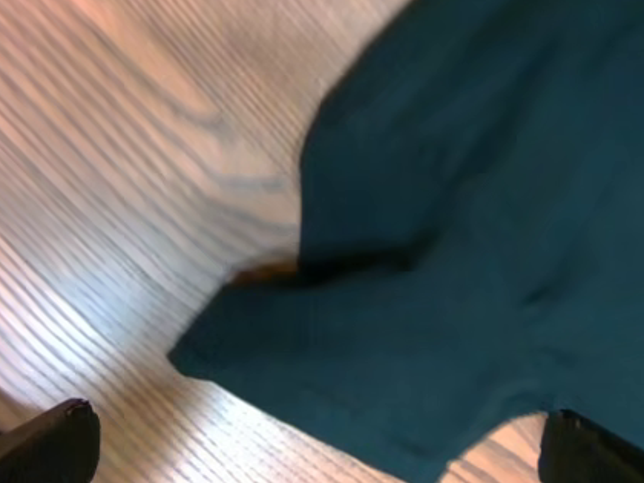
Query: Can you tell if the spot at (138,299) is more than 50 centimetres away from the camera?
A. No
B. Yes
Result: A. No
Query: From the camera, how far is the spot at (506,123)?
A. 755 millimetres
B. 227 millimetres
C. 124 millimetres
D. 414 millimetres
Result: B. 227 millimetres
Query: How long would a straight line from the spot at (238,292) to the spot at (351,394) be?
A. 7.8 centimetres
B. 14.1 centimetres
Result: A. 7.8 centimetres
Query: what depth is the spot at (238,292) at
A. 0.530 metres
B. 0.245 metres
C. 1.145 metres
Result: B. 0.245 metres
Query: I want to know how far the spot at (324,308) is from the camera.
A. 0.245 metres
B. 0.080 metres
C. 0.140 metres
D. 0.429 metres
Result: A. 0.245 metres
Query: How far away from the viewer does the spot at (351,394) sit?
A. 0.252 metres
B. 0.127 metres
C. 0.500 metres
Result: A. 0.252 metres
